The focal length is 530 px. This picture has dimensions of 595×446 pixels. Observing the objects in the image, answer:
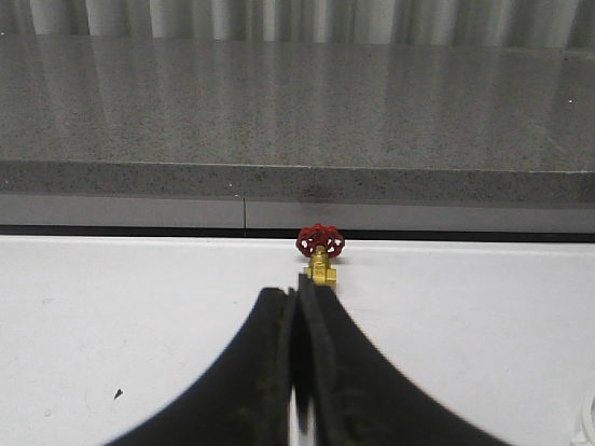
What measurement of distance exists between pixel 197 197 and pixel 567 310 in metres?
0.392

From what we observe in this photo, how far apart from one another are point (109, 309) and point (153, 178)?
0.493ft

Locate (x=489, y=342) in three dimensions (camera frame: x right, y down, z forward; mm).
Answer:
(170, 105, 477)

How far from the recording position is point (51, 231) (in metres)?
0.613

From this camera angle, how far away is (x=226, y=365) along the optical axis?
0.086 m

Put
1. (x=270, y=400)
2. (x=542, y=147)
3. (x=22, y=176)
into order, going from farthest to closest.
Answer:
1. (x=542, y=147)
2. (x=22, y=176)
3. (x=270, y=400)

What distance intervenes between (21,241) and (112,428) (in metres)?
0.300

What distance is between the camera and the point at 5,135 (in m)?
0.622

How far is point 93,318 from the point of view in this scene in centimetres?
49.3

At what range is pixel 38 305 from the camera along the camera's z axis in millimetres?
507

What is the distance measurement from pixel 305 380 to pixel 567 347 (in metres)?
0.445

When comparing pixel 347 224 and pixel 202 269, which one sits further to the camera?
pixel 347 224

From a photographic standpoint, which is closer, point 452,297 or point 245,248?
point 452,297

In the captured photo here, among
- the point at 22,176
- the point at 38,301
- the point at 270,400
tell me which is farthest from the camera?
the point at 22,176

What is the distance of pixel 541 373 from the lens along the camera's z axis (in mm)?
447

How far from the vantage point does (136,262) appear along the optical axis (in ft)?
1.870

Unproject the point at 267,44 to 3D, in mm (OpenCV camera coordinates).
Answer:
(-60, -364, 1066)

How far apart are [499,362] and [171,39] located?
92.6 cm

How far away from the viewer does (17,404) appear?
41.0 centimetres

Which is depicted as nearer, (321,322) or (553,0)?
(321,322)

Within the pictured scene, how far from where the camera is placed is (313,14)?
1041mm

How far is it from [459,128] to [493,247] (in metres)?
0.165

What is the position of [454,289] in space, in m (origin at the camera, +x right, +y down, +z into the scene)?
(0.158, 0.067, 0.540)
